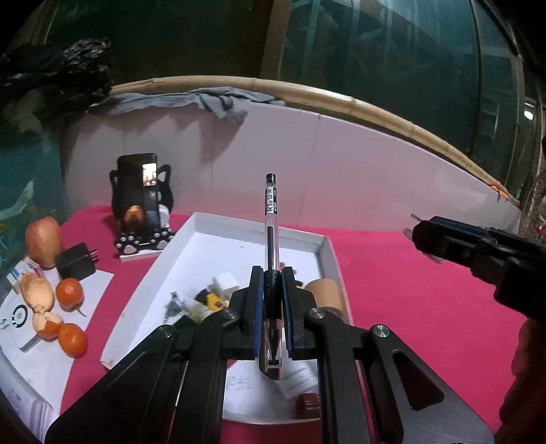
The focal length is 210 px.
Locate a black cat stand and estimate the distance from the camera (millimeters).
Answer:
(141,205), 302 millimeters

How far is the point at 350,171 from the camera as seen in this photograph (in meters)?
0.429

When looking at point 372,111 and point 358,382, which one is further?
point 372,111

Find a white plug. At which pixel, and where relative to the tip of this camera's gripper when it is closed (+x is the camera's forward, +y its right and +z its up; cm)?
[225,280], offset (13.2, -5.7, -4.0)

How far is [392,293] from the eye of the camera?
317mm

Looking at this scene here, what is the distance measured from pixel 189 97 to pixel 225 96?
6.7cm

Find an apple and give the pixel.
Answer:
(42, 241)

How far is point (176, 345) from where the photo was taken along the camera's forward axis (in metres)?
0.063

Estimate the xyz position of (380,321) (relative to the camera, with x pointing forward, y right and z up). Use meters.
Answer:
(0.263, 0.169, -0.150)

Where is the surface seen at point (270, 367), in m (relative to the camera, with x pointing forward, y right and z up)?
(0.092, 0.000, -0.076)

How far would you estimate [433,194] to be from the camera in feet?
1.597

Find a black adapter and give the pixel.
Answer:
[75, 261]

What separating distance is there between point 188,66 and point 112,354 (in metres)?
0.548

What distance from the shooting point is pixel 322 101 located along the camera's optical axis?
0.379m

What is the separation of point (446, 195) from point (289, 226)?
21.13 inches

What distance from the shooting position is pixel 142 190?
30.3 cm

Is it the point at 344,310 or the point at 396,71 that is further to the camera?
the point at 396,71

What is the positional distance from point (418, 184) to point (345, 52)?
0.454m

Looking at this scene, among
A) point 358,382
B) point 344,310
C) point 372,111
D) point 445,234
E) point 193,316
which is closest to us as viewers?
point 358,382

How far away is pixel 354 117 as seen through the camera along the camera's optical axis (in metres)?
0.405

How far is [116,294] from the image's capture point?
0.224 metres

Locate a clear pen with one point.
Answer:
[271, 212]

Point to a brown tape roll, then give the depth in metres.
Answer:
(324, 290), 0.245 metres
